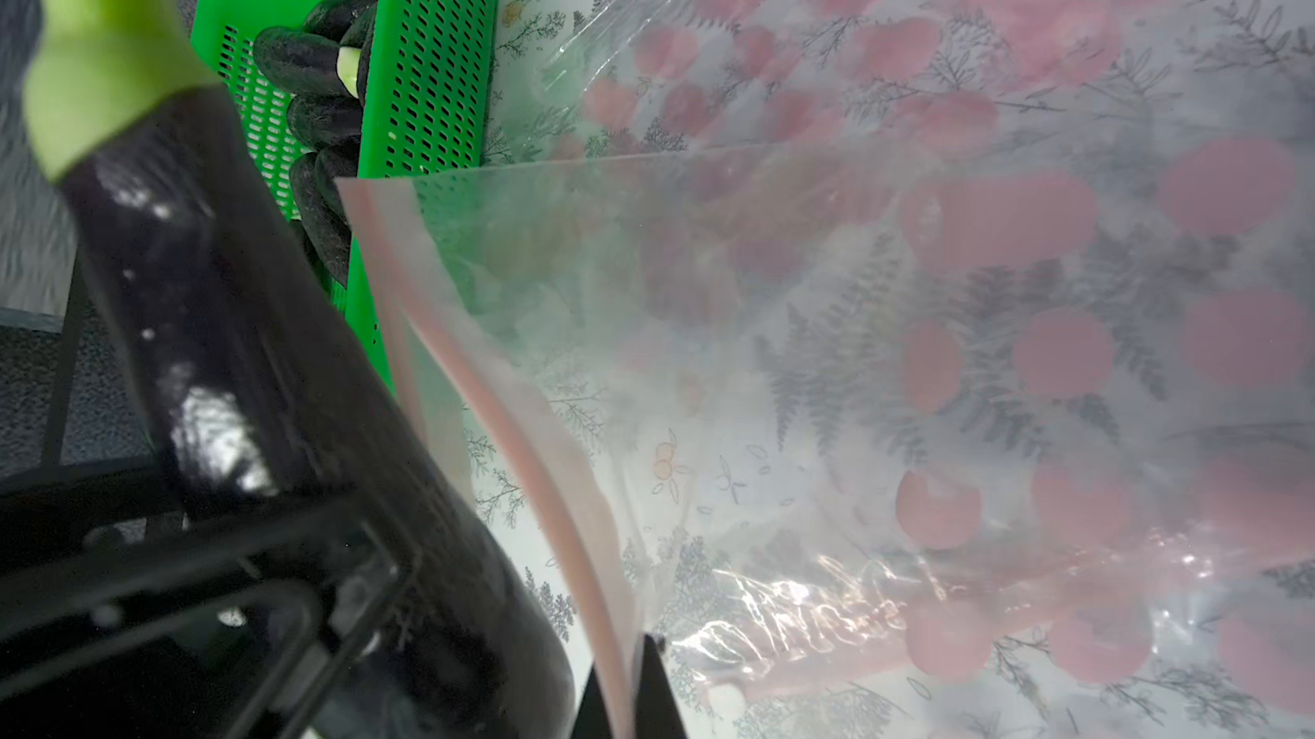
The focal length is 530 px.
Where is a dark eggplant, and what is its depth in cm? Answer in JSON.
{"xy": [310, 66], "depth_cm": 37.7}
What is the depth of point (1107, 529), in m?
0.17
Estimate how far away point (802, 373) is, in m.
0.23
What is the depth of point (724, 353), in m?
0.25
